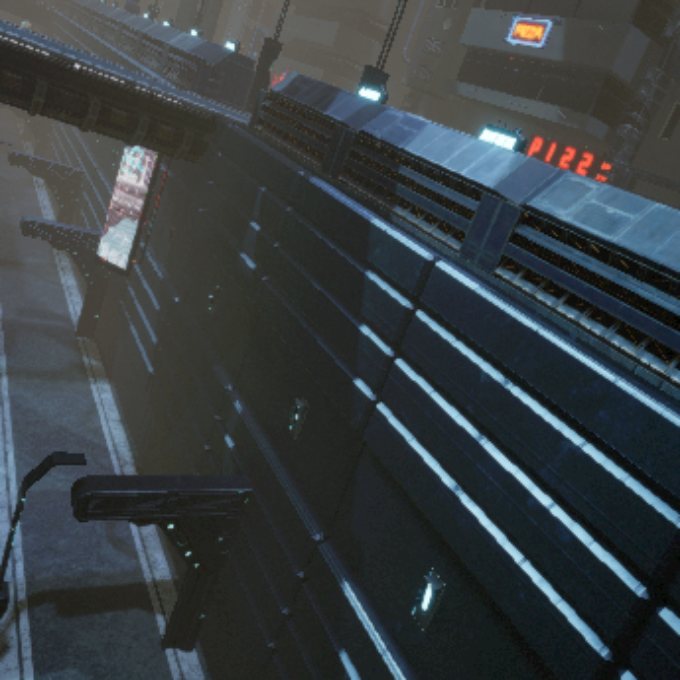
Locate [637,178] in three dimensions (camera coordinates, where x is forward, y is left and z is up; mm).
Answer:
(19625, -9940, 5390)

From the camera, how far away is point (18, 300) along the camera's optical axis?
3244cm

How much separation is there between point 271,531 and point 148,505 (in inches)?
103

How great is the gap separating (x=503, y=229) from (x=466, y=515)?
14.9ft

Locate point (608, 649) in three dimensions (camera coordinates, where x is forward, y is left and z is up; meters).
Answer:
(7.01, -3.17, -3.64)

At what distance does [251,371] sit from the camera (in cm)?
1679

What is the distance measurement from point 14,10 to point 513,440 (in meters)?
71.7

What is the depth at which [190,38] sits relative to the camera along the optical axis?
1127 inches

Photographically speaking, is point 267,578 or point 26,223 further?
point 26,223

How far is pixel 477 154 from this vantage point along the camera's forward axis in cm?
1135

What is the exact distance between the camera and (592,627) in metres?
7.28

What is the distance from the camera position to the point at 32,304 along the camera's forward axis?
1281 inches

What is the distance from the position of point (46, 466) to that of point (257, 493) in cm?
437

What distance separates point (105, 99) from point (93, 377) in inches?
479

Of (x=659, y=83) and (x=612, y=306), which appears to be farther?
(x=659, y=83)

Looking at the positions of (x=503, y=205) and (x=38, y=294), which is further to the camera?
(x=38, y=294)

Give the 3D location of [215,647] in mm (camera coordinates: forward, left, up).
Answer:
(16262, 2896, -7570)

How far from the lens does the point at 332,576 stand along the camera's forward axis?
39.3ft

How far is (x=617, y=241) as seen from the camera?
8152 millimetres

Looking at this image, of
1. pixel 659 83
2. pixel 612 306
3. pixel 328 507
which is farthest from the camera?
pixel 659 83

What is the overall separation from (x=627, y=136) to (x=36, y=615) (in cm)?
2157

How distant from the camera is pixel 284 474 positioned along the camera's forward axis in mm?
14413

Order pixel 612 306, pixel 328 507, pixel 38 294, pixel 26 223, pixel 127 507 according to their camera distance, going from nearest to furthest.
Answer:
pixel 612 306, pixel 328 507, pixel 127 507, pixel 26 223, pixel 38 294
